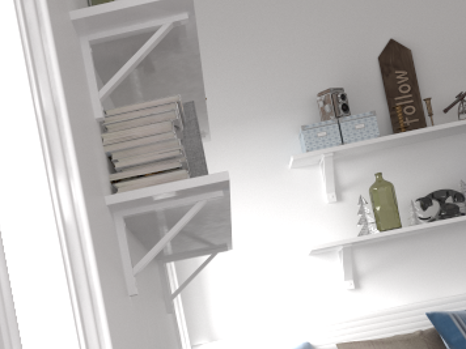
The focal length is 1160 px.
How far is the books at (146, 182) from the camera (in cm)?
281.9
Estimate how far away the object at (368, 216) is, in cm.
519.9
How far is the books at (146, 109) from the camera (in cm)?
283.8
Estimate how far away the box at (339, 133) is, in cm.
527.5
